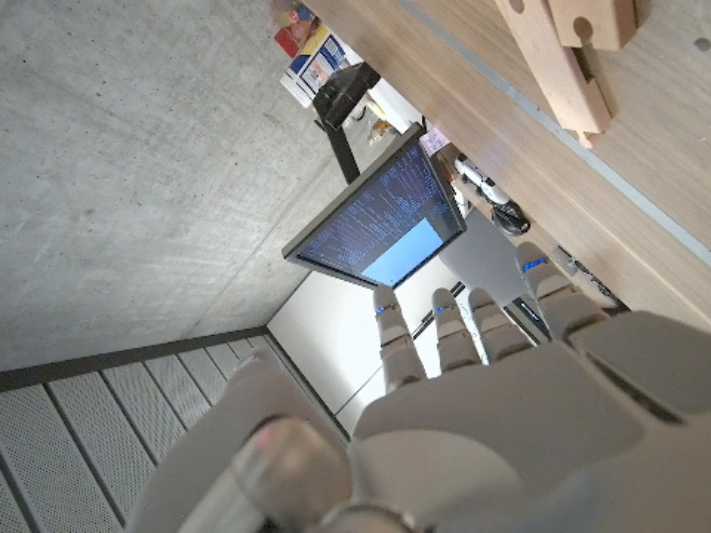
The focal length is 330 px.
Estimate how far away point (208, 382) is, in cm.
185.2
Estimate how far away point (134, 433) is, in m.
1.37
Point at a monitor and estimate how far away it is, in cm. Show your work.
Position in the image: (388, 222)
Endpoints: (334, 276), (442, 173)
Apparent span = √((442 − 334)² + (276 − 173)²) = 149 px
Actual span ≈ 36.5 cm
Depth = focal length × actual span / apparent span = 330 × 36.5 / 149 = 80.8 cm
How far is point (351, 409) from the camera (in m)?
2.41
